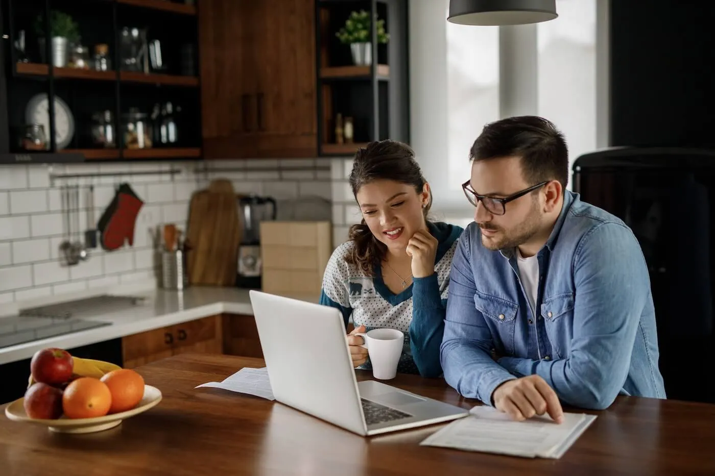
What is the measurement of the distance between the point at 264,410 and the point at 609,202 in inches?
64.0

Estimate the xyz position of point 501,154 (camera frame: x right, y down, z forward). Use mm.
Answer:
(317, -185, 1877)

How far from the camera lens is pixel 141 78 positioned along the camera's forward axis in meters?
3.92

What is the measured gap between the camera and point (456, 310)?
82.0 inches

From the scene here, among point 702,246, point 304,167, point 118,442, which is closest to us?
point 118,442

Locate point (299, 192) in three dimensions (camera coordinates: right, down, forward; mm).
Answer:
(-298, -236, 4367)

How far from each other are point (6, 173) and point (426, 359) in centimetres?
229

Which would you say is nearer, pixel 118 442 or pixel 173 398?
pixel 118 442

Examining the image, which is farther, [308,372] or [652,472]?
[308,372]

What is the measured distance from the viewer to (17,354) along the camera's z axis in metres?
2.94

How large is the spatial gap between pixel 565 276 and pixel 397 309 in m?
0.64

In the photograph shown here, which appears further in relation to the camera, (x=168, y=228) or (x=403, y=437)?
(x=168, y=228)

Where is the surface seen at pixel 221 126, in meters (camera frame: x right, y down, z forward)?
(-0.67, -0.55, 4.20)

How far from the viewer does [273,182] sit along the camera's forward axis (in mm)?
4438

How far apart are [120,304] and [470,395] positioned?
2377mm

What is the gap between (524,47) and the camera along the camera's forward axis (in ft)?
12.3

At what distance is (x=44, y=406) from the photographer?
1.64 meters

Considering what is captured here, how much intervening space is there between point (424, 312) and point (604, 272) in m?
0.54

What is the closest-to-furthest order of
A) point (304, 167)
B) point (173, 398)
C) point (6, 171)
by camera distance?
point (173, 398) < point (6, 171) < point (304, 167)

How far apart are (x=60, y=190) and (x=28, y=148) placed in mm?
453

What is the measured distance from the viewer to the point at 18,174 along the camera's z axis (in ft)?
12.1

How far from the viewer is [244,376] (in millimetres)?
2082

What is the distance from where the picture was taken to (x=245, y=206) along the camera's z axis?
4.35 meters
